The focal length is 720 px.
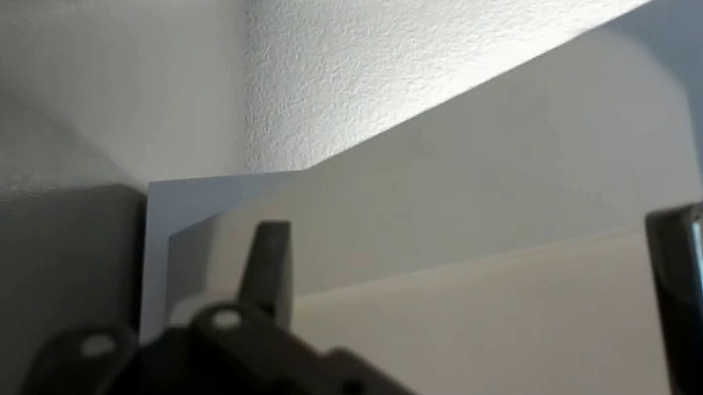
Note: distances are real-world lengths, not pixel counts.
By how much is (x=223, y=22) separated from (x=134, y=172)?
0.28 m

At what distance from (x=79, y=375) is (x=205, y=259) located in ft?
0.97

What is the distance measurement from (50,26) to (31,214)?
0.11 metres

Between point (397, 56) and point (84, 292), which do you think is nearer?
point (84, 292)

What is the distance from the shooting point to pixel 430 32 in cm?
80.2

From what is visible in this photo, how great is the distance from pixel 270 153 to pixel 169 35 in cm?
25.0

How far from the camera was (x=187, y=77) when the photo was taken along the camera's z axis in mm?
606

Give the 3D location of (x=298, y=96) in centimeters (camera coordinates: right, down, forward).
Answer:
(-6.0, -11.4, 81.0)

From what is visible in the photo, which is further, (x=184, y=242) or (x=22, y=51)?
(x=184, y=242)

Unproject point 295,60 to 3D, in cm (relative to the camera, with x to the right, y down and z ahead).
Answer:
(-6.4, -15.7, 81.9)

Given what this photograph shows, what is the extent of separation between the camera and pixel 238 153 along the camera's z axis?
2.505 feet

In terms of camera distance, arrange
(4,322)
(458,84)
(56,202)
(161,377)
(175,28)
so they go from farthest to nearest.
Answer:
(458,84), (175,28), (56,202), (4,322), (161,377)

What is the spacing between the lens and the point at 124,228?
0.47 metres

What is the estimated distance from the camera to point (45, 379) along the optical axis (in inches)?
3.95

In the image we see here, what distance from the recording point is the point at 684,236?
133 mm

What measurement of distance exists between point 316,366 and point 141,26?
469mm

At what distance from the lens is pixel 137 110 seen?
50.3cm

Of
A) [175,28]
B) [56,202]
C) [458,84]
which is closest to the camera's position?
[56,202]

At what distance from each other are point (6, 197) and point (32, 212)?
0.077 ft

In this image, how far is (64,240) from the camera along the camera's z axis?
1.301 feet

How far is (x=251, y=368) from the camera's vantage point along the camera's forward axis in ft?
0.34

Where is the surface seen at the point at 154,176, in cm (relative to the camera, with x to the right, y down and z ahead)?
(-14.4, -1.6, 52.7)
